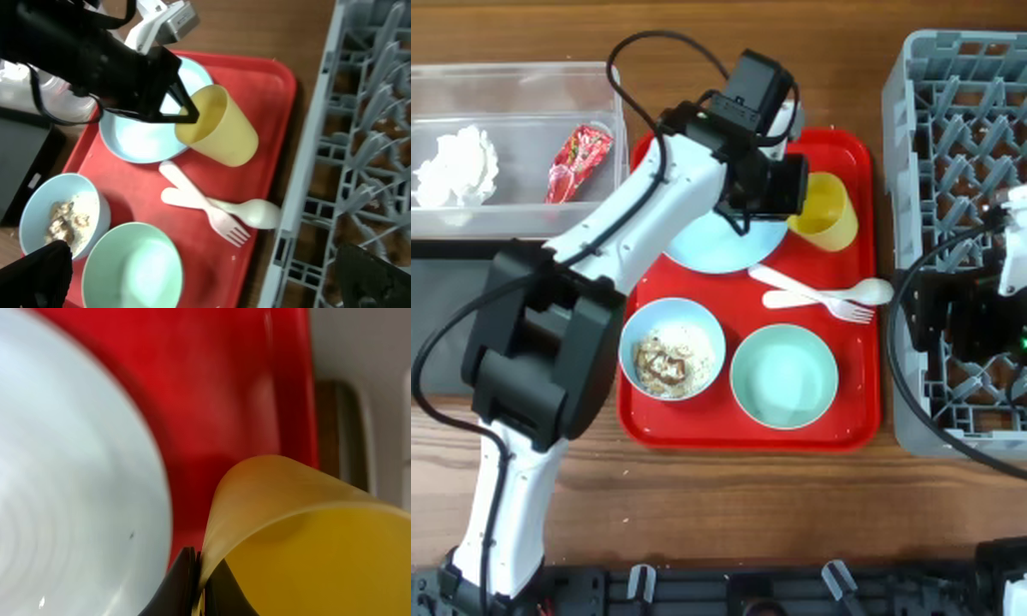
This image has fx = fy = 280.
> Is the camera more than 8 cm away from the tray located at (228, 394)? (yes/no)
Yes
> From where this photo was taken, how far away is the surface at (320, 393) (cm)? Round it. Number only.
17
> Check whether the surface at (137, 460) lies at a greater depth than the surface at (366, 448). (yes/no)
No
